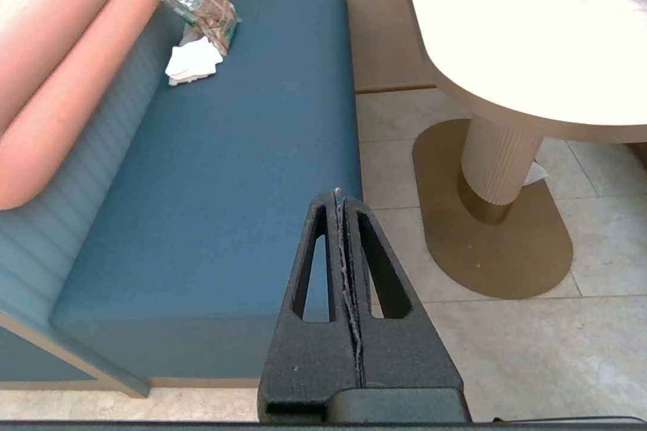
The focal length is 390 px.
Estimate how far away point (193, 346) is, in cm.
72.6
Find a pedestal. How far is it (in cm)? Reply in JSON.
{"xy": [498, 240], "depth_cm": 117.7}
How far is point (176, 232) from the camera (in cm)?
71.7
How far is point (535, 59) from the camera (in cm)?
35.9
